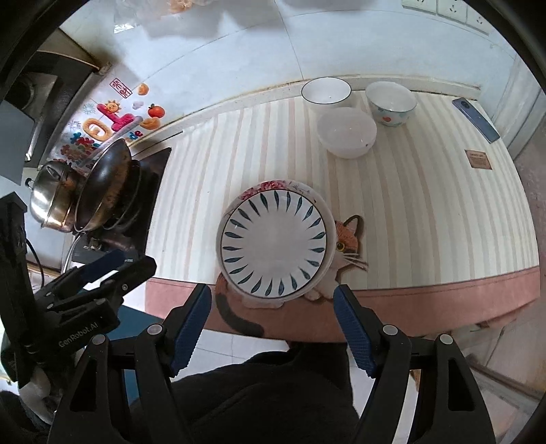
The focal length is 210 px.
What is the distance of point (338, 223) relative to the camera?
0.345m

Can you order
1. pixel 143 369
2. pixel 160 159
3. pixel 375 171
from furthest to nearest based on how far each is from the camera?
pixel 160 159, pixel 375 171, pixel 143 369

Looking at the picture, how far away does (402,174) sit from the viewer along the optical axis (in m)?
0.330

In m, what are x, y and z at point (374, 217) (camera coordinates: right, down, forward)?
(0.170, -0.028, 0.327)

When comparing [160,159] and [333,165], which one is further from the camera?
[160,159]

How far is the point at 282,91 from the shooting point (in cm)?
44.6

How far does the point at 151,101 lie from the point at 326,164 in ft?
1.701

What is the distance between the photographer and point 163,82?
0.389 meters

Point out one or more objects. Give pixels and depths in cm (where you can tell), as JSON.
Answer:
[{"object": "small brown card", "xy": [478, 159]}, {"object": "steel pot", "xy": [55, 195]}, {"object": "phone", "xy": [476, 120]}, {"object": "dark wok", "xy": [102, 184], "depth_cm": 52.6}, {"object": "plain white bowl", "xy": [346, 132], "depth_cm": 38.8}]

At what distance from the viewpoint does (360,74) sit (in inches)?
14.70

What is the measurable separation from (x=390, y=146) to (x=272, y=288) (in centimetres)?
35.3

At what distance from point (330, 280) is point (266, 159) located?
278 mm

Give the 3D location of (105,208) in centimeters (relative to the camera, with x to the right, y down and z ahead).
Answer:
(-42.7, -6.3, 41.1)

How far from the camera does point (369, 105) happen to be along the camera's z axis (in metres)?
0.347

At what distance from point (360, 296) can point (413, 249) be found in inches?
4.66

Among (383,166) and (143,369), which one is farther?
(383,166)

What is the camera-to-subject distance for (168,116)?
20.36 inches

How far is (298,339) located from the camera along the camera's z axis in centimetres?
30.9
